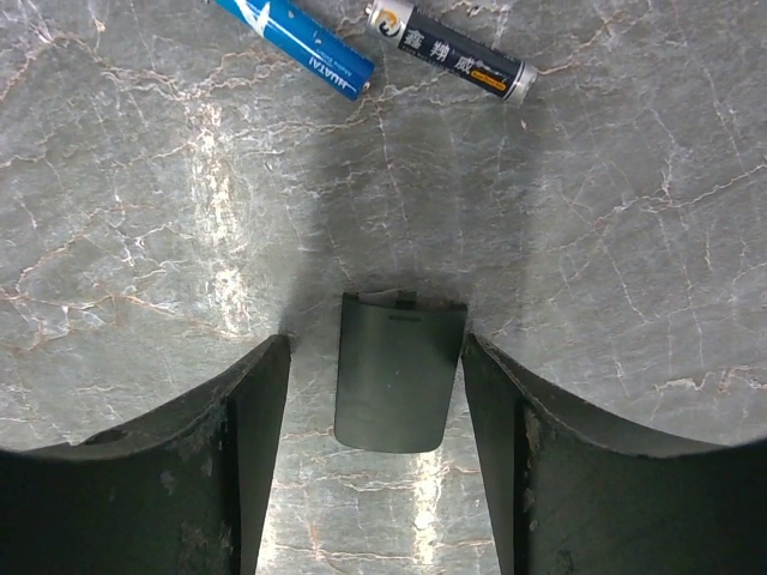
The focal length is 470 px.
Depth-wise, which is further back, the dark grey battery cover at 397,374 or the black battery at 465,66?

That would be the dark grey battery cover.

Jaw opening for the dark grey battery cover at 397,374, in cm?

Close to 3.7 centimeters.

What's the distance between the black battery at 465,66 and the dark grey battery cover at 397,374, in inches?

Looks like 3.5 inches.

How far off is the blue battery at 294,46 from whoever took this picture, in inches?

Around 4.3 inches.

